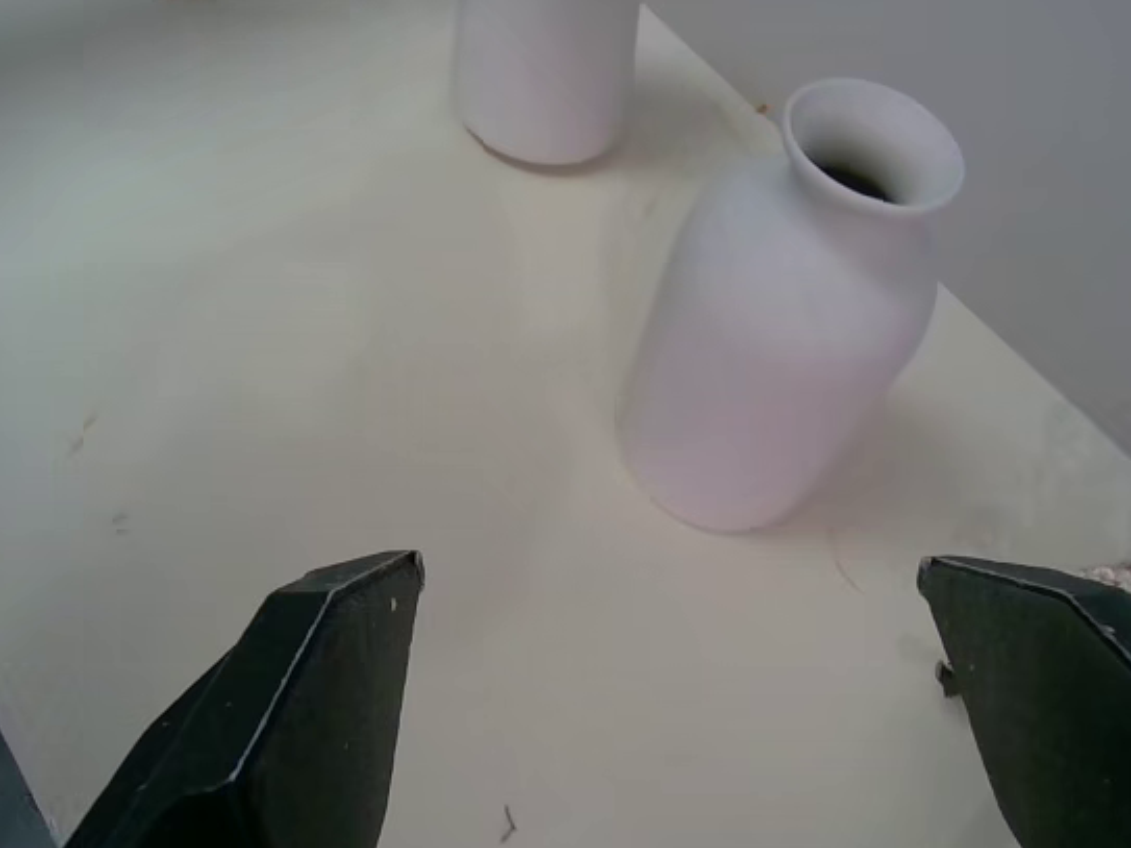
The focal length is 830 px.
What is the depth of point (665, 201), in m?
0.390
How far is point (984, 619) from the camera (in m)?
0.091
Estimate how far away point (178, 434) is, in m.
0.279
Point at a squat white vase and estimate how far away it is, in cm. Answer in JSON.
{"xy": [794, 303], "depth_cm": 21.8}
